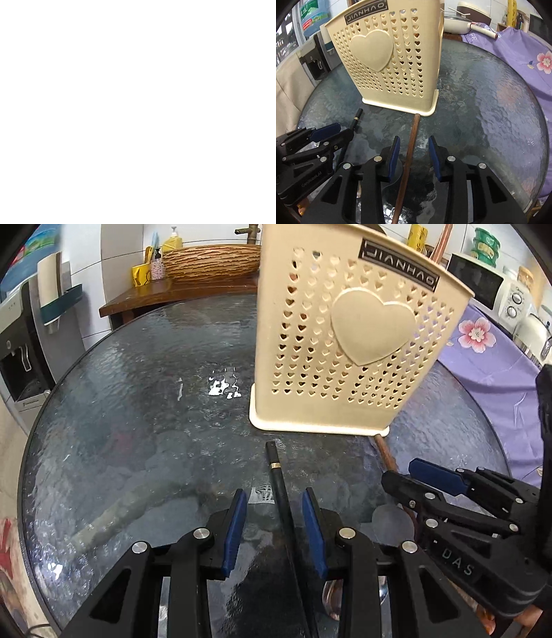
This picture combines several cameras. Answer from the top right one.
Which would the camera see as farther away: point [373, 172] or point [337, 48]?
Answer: point [337, 48]
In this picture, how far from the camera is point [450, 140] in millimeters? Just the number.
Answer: 133
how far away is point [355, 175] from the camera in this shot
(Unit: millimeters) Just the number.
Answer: 62
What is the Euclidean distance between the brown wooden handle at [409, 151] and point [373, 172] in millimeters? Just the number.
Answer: 71
